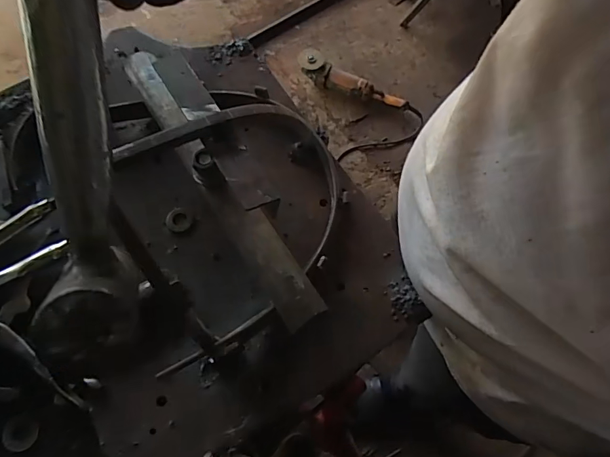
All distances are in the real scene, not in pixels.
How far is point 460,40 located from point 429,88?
0.920 ft

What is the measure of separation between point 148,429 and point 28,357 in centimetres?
11.4

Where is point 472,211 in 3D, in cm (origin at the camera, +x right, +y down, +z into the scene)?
(9.0, -0.9, 23.8)

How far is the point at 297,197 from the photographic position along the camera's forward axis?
0.40 metres

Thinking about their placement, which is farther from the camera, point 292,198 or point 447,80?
point 447,80

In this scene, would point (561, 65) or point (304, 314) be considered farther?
point (304, 314)

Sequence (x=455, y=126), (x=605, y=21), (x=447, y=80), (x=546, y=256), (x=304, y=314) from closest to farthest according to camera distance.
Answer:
1. (x=605, y=21)
2. (x=546, y=256)
3. (x=455, y=126)
4. (x=304, y=314)
5. (x=447, y=80)

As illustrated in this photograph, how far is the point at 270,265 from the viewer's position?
328 mm

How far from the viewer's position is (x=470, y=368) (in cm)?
37.1

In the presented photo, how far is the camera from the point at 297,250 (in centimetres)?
38.1

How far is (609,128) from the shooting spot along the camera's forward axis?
18.3cm

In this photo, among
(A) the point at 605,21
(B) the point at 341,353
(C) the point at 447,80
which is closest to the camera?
(A) the point at 605,21

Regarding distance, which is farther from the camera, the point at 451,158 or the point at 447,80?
the point at 447,80

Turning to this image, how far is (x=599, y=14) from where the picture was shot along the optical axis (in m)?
0.17

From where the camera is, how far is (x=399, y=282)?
0.37 metres

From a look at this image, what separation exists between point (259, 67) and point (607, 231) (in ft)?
1.19

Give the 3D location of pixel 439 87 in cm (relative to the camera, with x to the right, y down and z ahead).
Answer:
(43.9, -46.0, 145.4)

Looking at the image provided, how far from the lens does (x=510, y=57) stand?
0.708ft

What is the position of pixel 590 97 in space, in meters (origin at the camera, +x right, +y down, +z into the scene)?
(0.120, -0.055, 0.186)

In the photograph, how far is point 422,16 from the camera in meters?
1.53

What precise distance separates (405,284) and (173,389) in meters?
0.20

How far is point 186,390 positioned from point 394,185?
1089 mm

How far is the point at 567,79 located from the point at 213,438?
0.31 meters
